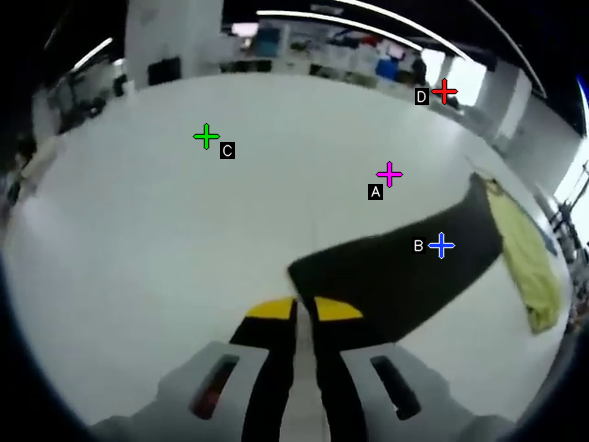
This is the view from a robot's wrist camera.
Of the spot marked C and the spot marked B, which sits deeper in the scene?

the spot marked C

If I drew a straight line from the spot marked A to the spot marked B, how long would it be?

approximately 11.5 centimeters

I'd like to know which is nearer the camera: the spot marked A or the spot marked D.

the spot marked A

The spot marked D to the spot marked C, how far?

approximately 630.7 centimeters

